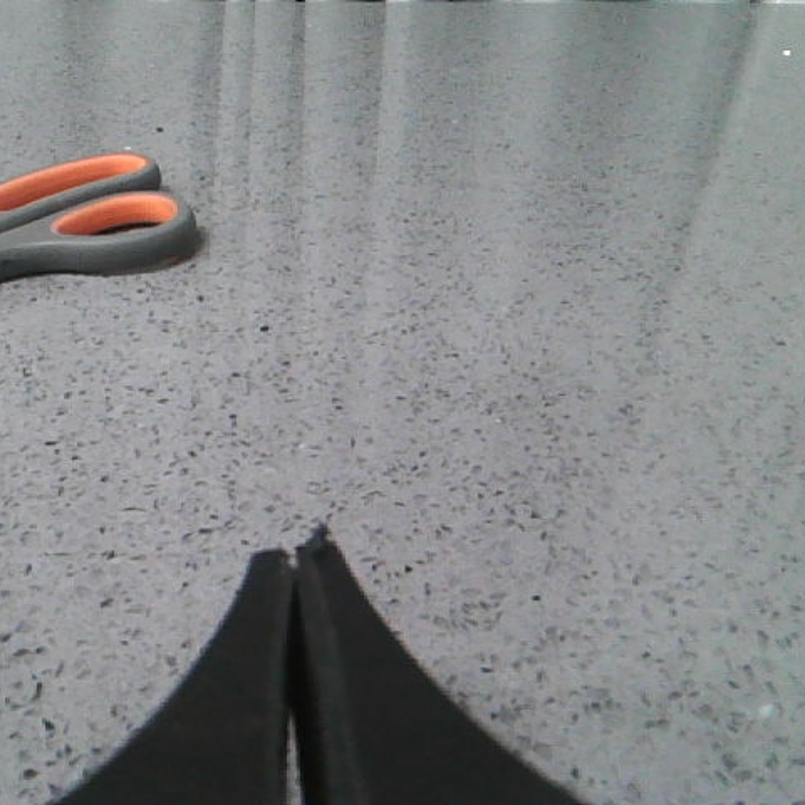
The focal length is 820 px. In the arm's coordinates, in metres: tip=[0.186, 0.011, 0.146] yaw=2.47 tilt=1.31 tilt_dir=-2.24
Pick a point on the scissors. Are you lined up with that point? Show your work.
Scissors: pixel (7, 235)
Spot straight below the gripper: (311, 758)
Offset right in the picture: about -0.093 m
Offset up in the picture: about 0.175 m
Picture right, in the arm's axes = (cos(yaw), sin(yaw)) = (cos(2.47), sin(2.47)) = (-0.783, 0.622)
Picture up, in the arm's axes = (-sin(yaw), cos(yaw)) = (-0.622, -0.783)
Move = offset right * picture right + offset up * picture up = -0.093 * (-0.783, 0.622) + 0.175 * (-0.622, -0.783) = (-0.036, -0.195) m
Target = tip + move = (0.186, 0.011) + (-0.036, -0.195) = (0.150, -0.184) m
Distance to move = sqrt((-0.036)^2 + (-0.195)^2) = 0.198 m
Lined up (within 0.02 m)? 0.198 >= 0.02, so no
